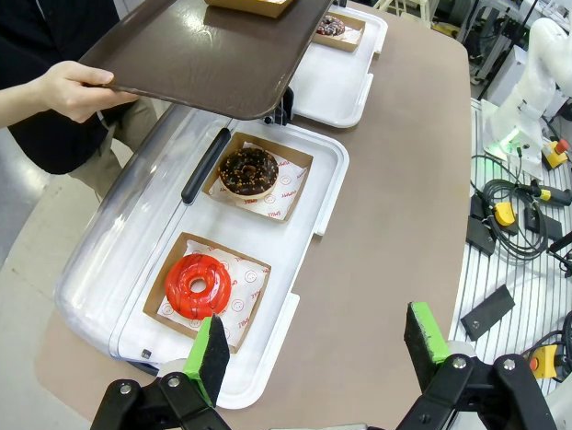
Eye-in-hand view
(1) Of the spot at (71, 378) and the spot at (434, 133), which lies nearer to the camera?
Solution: The spot at (71, 378)
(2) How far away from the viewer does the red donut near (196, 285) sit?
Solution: 44.0 centimeters
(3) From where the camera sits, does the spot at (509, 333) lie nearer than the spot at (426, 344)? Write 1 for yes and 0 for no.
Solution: 0
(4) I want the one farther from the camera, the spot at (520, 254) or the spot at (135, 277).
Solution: The spot at (520, 254)
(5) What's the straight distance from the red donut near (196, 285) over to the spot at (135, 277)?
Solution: 9.1 centimeters
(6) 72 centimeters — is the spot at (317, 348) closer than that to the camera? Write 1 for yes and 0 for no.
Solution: 1
